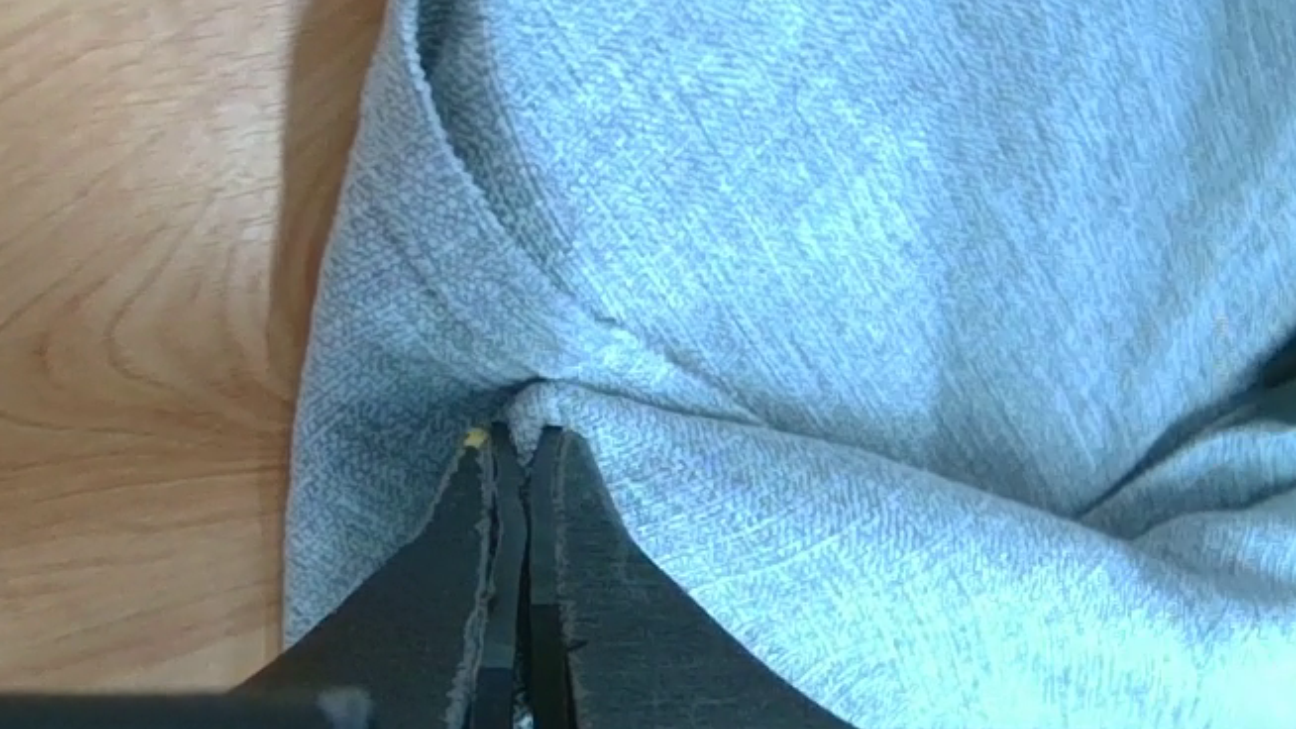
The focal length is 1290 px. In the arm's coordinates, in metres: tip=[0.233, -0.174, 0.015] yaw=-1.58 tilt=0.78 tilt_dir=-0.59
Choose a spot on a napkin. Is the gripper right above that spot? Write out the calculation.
Napkin: at (975, 22)
Where the gripper would land: (492, 441)
Error right in the image ≈ 0.075 m
Error up in the image ≈ 0.049 m
Image right, in the arm's axes = (cos(yaw), sin(yaw)) = (cos(-1.58), sin(-1.58)) = (-0.009, -1.000)
Image up, in the arm's axes = (-sin(yaw), cos(yaw)) = (1.000, -0.009)
Move = error right × image right + error up × image up = 0.075 × (-0.009, -1.000) + 0.049 × (1.000, -0.009) = (0.048, -0.075) m
New position = tip + move = (0.233, -0.174) + (0.048, -0.075) = (0.281, -0.249) m
Distance to move = √(0.048² + (-0.075)²) = 0.089 m
Lined up (within 0.02 m)? 0.089 ≥ 0.02, so no
